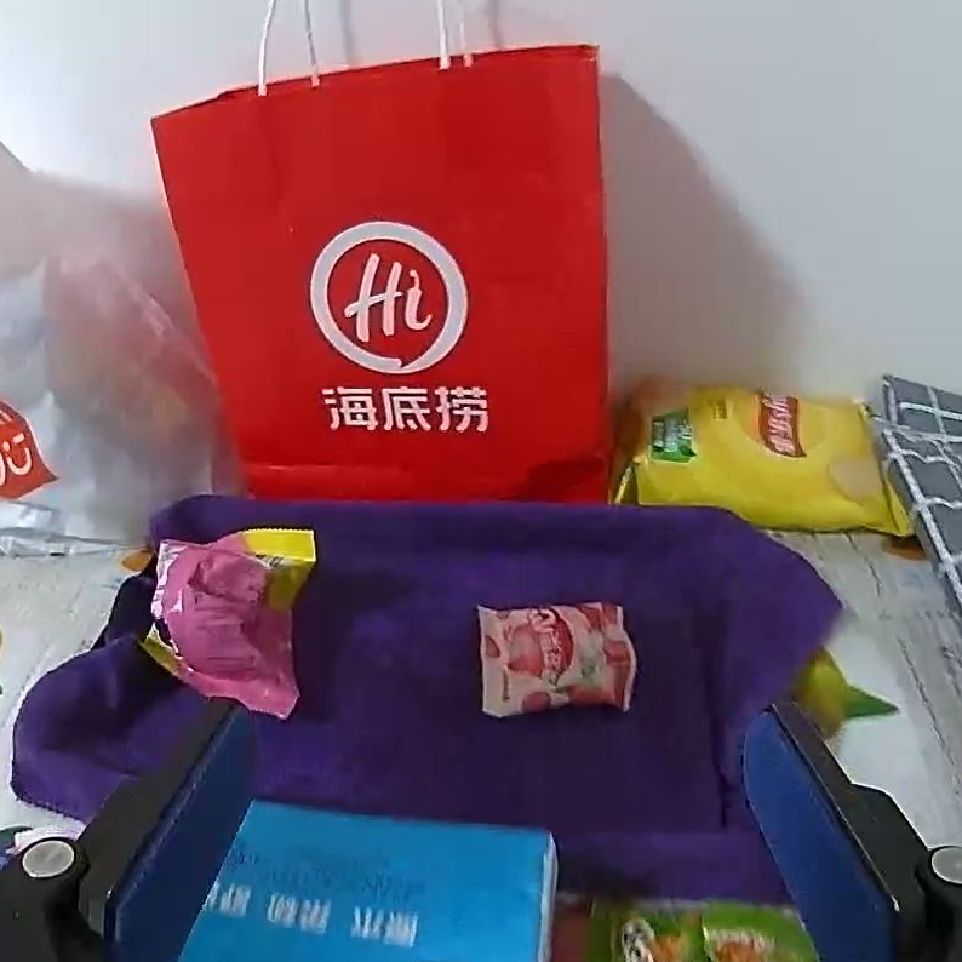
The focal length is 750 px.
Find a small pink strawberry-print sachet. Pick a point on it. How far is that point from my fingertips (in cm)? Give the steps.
Where the fingertips would meet: pixel (509, 719), depth ~ 12.9 cm
Small pink strawberry-print sachet: pixel (556, 658), depth ~ 34.1 cm
Ahead = object depth - fingertip depth = 34.1 - 12.9 = 21.2 cm
Right of the fingertips ~ 2.4 cm
Down from the fingertips ~ 3.1 cm
Distance = sqrt(ahead**2 + right**2 + down**2) = sqrt(21.2**2 + 2.4**2 + 3.1**2) = 21.6 cm
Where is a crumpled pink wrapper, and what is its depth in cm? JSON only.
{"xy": [229, 622], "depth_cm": 33.1}
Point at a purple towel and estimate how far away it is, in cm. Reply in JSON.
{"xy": [439, 756], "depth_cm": 32.0}
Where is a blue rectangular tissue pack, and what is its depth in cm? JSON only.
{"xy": [356, 950], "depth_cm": 19.7}
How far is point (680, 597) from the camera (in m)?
0.384
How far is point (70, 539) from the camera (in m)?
0.457
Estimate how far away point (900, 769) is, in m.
0.288
